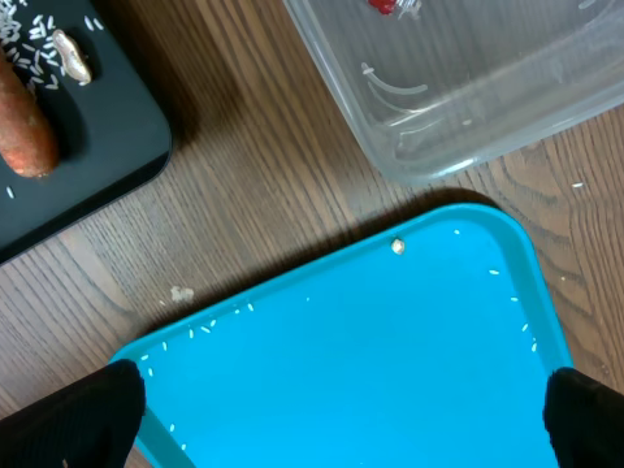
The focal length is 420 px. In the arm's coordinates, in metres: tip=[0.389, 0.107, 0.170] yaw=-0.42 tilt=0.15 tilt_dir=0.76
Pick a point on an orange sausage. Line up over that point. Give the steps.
Orange sausage: at (1, 102)
Spot straight below the gripper: (330, 200)
Offset right in the picture ≈ -0.168 m
Offset up in the picture ≈ 0.058 m
Picture right, in the arm's axes = (cos(yaw), sin(yaw)) = (cos(-0.42), sin(-0.42)) = (0.913, -0.408)
Picture up, in the arm's axes = (-sin(yaw), cos(yaw)) = (0.408, 0.913)
Move = offset right × picture right + offset up × picture up = -0.168 × (0.913, -0.408) + 0.058 × (0.408, 0.913) = (-0.130, 0.121) m
Target = tip + move = (0.389, 0.107) + (-0.130, 0.121) = (0.259, 0.228) m
Length of the move = √((-0.130)² + 0.121²) = 0.178 m
Lined up before the move (within 0.02 m)? 0.178 ≥ 0.02, so no
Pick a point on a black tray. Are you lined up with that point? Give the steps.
Black tray: at (105, 117)
Spot straight below the gripper: (330, 200)
Offset right in the picture ≈ -0.129 m
Offset up in the picture ≈ 0.050 m
Picture right, in the arm's axes = (cos(yaw), sin(yaw)) = (cos(-0.42), sin(-0.42)) = (0.913, -0.408)
Picture up, in the arm's axes = (-sin(yaw), cos(yaw)) = (0.408, 0.913)
Move = offset right × picture right + offset up × picture up = -0.129 × (0.913, -0.408) + 0.050 × (0.408, 0.913) = (-0.097, 0.098) m
Target = tip + move = (0.389, 0.107) + (-0.097, 0.098) = (0.292, 0.205) m
Length of the move = √((-0.097)² + 0.098²) = 0.138 m
Lined up (within 0.02 m)? 0.138 ≥ 0.02, so no
